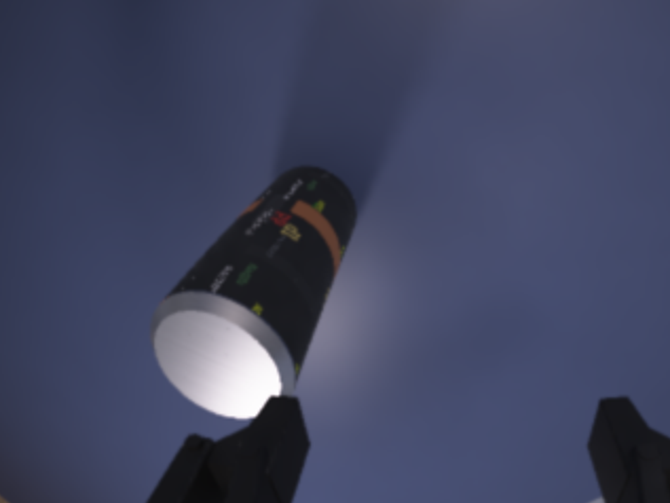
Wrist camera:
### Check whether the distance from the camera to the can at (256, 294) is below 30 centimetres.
yes

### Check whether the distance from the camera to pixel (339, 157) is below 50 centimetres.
yes

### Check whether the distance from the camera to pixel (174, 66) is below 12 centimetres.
no

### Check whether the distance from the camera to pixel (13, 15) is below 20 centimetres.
no

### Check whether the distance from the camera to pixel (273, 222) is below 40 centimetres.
yes

